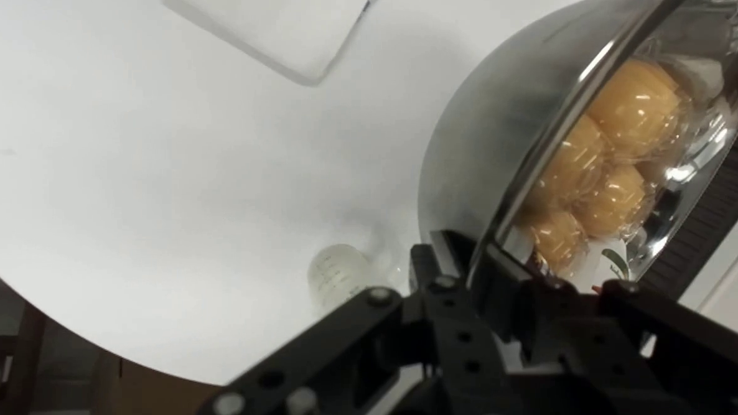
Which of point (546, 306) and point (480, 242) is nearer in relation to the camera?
point (546, 306)

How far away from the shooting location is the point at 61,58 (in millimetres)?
342

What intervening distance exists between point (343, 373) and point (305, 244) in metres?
0.425

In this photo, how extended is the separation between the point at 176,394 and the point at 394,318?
114.1 centimetres

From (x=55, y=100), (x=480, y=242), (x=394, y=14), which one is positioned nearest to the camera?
(x=480, y=242)

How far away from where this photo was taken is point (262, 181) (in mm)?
461

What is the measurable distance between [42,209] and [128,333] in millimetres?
159

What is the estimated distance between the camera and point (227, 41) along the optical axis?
1.264ft

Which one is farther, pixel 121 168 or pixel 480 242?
pixel 121 168

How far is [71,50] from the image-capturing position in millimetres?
343

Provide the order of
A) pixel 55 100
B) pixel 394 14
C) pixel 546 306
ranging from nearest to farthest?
pixel 546 306 → pixel 55 100 → pixel 394 14

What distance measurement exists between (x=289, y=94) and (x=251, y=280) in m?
0.212

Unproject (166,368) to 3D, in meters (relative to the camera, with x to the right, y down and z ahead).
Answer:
(-0.230, 0.183, 0.518)

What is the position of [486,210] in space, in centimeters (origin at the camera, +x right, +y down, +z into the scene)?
(3.7, 0.1, 14.4)

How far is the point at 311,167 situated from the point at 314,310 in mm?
199

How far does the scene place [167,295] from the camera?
47.3 cm

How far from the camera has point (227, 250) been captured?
0.480 m

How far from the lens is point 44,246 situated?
39.7 cm

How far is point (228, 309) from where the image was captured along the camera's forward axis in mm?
516

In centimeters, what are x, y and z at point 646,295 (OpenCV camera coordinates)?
(7.4, 2.4, 12.1)

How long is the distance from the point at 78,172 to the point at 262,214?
0.165 metres

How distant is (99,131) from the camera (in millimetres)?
375

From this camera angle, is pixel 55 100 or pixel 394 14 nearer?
pixel 55 100
